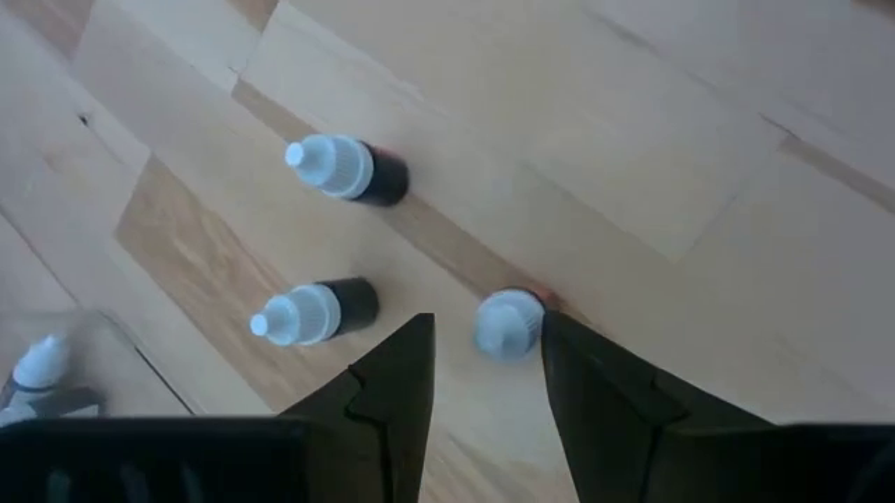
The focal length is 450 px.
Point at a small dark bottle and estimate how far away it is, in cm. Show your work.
Pixel: (358, 173)
Edge pixels: (337, 198), (357, 139)
Span in pixels = sqrt((357 - 337)^2 + (198 - 139)^2) = 62 px
True span: about 1.8 cm
Distance = focal length * true span / span in pixels = 450 * 1.8 / 62 = 13.1 cm
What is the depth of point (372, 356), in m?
0.080
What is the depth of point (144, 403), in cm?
20.9
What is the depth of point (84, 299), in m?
0.225
